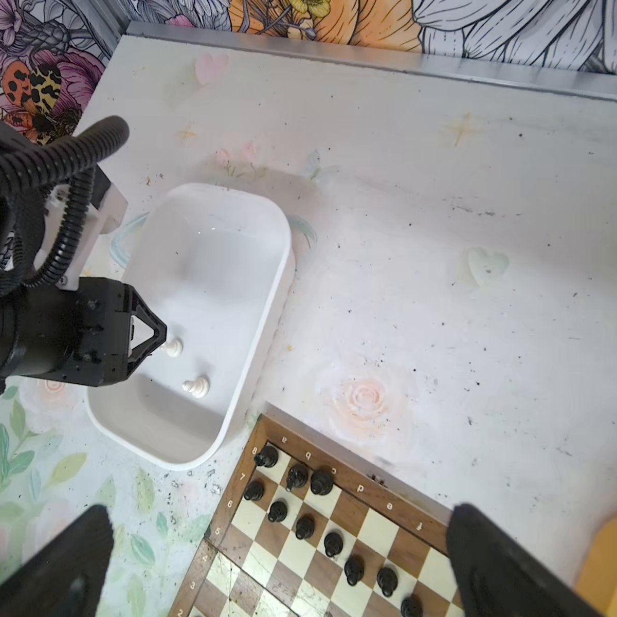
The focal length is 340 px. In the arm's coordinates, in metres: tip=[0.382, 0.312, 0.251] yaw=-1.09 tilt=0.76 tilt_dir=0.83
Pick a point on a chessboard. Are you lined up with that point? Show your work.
Chessboard: at (318, 545)
Going straight down, the gripper lands at: (358, 446)
Gap right in the picture: about -0.035 m
Gap up in the picture: about -0.074 m
Picture right, in the arm's axes = (cos(yaw), sin(yaw)) = (cos(-1.09), sin(-1.09)) = (0.462, -0.887)
Picture up, in the arm's axes = (-sin(yaw), cos(yaw)) = (0.887, 0.462)
Move = gap right * picture right + gap up * picture up = -0.035 * (0.462, -0.887) + (-0.074) * (0.887, 0.462) = (-0.082, -0.003) m
Goal = tip + move = (0.382, 0.312) + (-0.082, -0.003) = (0.300, 0.309) m
Length of the move = sqrt((-0.082)^2 + (-0.003)^2) = 0.082 m
Lined up (within 0.02 m)? 0.082 >= 0.02, so no
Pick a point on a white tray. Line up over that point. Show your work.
White tray: at (212, 264)
Going straight down, the gripper lands at: (358, 446)
Gap right in the picture: about -0.153 m
Gap up in the picture: about 0.185 m
Picture right, in the arm's axes = (cos(yaw), sin(yaw)) = (cos(-1.09), sin(-1.09)) = (0.462, -0.887)
Picture up, in the arm's axes = (-sin(yaw), cos(yaw)) = (0.887, 0.462)
Move = gap right * picture right + gap up * picture up = -0.153 * (0.462, -0.887) + 0.185 * (0.887, 0.462) = (0.093, 0.221) m
Goal = tip + move = (0.382, 0.312) + (0.093, 0.221) = (0.475, 0.533) m
Length of the move = sqrt(0.093^2 + 0.221^2) = 0.240 m
Lined up before moving (within 0.02 m)? 0.240 >= 0.02, so no
